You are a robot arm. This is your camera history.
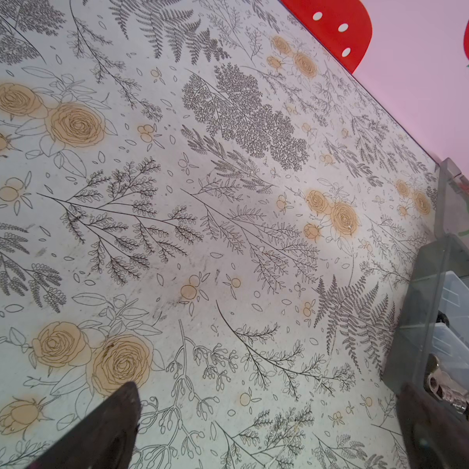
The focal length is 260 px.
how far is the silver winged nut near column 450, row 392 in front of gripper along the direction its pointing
13.2 cm

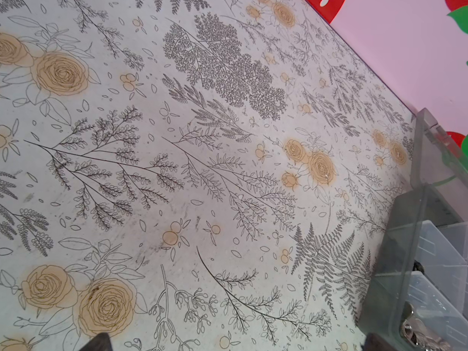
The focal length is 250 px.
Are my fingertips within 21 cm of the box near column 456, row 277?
Nope

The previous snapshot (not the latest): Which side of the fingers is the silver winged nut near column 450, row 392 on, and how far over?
20.5 cm to the right

